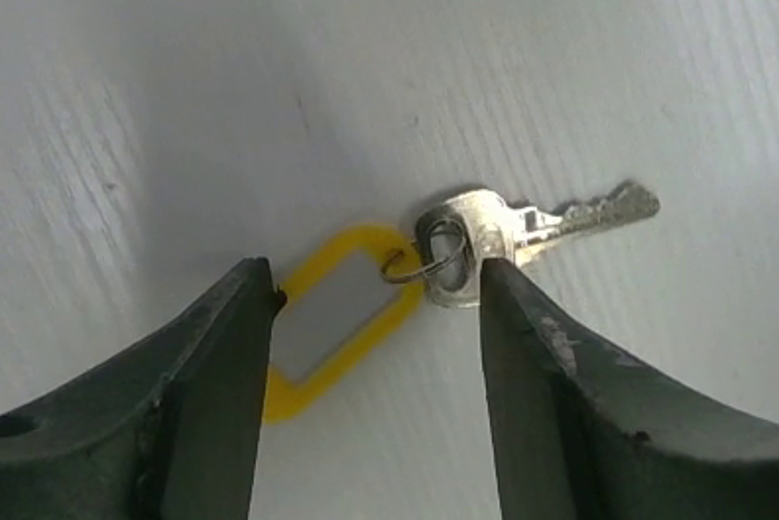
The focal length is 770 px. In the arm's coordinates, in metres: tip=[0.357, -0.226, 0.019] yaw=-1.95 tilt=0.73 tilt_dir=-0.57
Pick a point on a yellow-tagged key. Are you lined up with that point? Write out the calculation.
Yellow-tagged key: at (339, 292)
Where the gripper would land, going straight down: (367, 265)
Error right in the picture ~ -0.005 m
Error up in the picture ~ -0.005 m
Picture right, in the arm's axes = (cos(yaw), sin(yaw)) = (cos(-1.95), sin(-1.95)) = (-0.370, -0.929)
Picture up, in the arm's axes = (-sin(yaw), cos(yaw)) = (0.929, -0.370)
Move = error right * picture right + error up * picture up = -0.005 * (-0.370, -0.929) + (-0.005) * (0.929, -0.370) = (-0.003, 0.006) m
Target = tip + move = (0.357, -0.226) + (-0.003, 0.006) = (0.354, -0.220) m
Length of the move = sqrt((-0.003)**2 + 0.006**2) = 0.007 m
Lined up (within 0.02 m)? 0.007 < 0.02, so yes
